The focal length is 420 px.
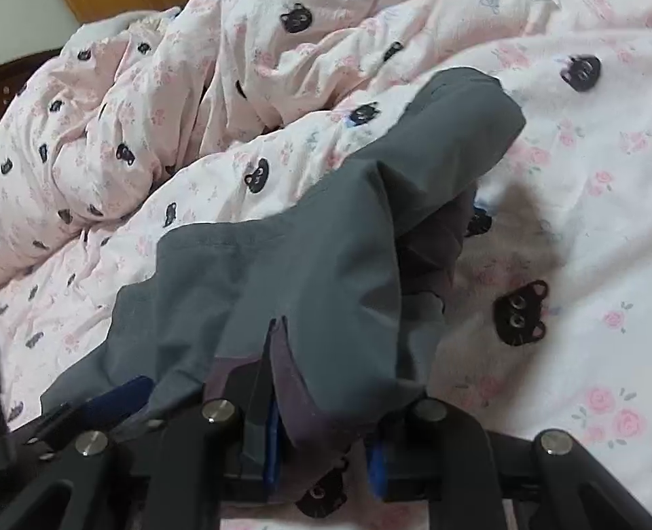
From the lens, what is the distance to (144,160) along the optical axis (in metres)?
0.497

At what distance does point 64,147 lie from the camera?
1.824ft

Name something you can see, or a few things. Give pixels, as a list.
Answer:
- garment (307, 262)

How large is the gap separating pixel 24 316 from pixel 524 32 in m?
0.721

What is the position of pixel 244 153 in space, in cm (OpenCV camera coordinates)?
(-7.9, -10.7, 39.1)

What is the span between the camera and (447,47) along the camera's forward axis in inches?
11.98

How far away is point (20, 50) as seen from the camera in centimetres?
118.7

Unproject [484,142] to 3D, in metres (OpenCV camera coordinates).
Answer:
(0.046, -0.035, 0.112)

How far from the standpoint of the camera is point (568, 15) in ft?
0.862

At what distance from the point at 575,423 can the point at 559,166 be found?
15.0 cm

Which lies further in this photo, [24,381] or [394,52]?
[24,381]

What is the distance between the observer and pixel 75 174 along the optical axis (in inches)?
21.19

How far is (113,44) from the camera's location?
2.321ft

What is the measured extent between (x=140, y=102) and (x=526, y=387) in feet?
1.621

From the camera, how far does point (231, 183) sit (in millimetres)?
389

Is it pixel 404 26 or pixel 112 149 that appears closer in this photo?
pixel 404 26

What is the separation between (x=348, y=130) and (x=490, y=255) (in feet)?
0.473

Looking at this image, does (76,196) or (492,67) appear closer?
(492,67)
